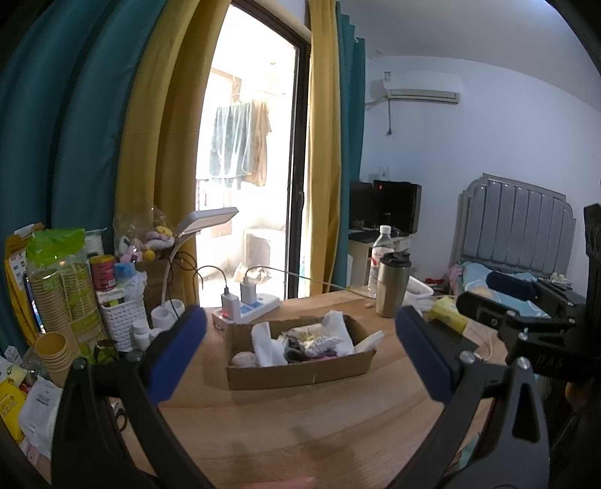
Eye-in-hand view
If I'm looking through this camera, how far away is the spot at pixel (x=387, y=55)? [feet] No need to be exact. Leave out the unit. 6
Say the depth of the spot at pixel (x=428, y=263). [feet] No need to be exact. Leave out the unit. 7
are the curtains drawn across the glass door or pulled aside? they're pulled aside, so bright daylight comes in.
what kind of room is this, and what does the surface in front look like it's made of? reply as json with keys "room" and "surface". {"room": "bedroom", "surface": "light wood"}
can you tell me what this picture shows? a cluttered wooden table with an open cardboard box, a bottle, a tumbler and a lamp on it, with dark gripper parts in the foreground and a bed and a bright glass doorway behind.
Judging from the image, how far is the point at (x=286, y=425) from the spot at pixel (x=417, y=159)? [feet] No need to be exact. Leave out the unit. 8
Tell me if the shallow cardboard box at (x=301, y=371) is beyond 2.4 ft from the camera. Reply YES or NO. NO
